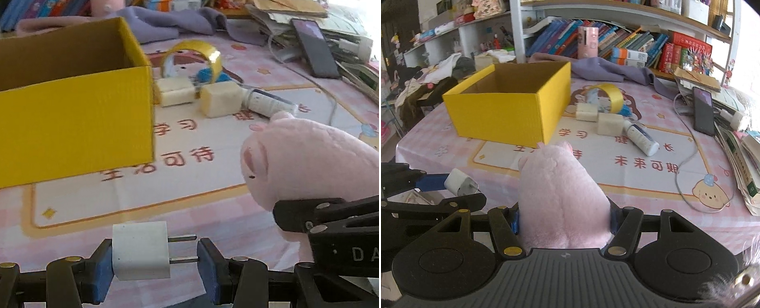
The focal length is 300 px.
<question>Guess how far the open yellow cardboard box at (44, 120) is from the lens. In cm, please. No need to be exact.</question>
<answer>Roughly 26 cm.</answer>
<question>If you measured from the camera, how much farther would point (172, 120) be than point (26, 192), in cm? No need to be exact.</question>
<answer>Roughly 12 cm.</answer>
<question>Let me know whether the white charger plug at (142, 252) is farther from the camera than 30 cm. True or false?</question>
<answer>False.</answer>
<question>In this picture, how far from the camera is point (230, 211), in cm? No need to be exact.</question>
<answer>Roughly 29 cm.</answer>
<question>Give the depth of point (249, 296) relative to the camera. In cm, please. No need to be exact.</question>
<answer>Roughly 8 cm.</answer>
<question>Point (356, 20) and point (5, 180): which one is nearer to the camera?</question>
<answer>Point (5, 180).</answer>
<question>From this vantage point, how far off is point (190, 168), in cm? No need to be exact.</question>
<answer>Roughly 33 cm.</answer>
